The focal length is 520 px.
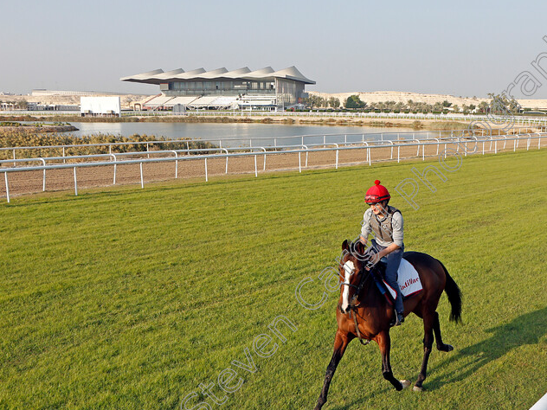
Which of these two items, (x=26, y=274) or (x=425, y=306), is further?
(x=26, y=274)

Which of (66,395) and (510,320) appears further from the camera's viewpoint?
(510,320)

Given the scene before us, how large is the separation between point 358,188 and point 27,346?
1117 centimetres

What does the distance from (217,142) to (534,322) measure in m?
33.7

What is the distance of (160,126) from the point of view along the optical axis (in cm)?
7576

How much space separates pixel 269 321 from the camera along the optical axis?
575 centimetres

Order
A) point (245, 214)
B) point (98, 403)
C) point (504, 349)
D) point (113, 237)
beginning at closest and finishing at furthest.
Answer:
1. point (98, 403)
2. point (504, 349)
3. point (113, 237)
4. point (245, 214)

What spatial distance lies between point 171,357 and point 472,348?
2.96m

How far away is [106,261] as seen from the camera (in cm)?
799

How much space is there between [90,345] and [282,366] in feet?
6.34

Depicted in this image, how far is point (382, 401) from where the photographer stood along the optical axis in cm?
418

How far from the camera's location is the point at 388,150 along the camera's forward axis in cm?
3308

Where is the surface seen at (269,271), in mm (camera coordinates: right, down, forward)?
(-51, 950, 7467)

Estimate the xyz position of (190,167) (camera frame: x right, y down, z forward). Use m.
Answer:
(-3.51, -1.61, 22.49)

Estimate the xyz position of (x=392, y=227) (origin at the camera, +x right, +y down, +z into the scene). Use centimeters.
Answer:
(100, 19, 431)

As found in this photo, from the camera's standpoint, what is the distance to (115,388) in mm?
4428

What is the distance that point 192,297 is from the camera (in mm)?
6478

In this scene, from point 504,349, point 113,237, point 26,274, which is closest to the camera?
point 504,349

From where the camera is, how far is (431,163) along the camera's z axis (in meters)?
21.4

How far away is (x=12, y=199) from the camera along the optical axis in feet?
42.0

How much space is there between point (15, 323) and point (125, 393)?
2159 millimetres

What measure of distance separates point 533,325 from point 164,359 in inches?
155

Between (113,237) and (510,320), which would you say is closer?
(510,320)
